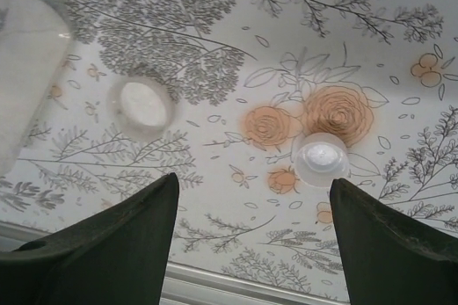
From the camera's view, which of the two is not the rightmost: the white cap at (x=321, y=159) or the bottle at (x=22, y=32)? the bottle
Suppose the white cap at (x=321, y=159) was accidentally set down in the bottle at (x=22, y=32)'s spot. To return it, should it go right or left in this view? right
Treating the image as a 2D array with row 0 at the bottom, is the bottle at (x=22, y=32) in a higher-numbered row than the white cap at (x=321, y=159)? yes
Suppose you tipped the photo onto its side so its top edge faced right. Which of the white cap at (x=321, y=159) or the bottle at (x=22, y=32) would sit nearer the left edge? the white cap
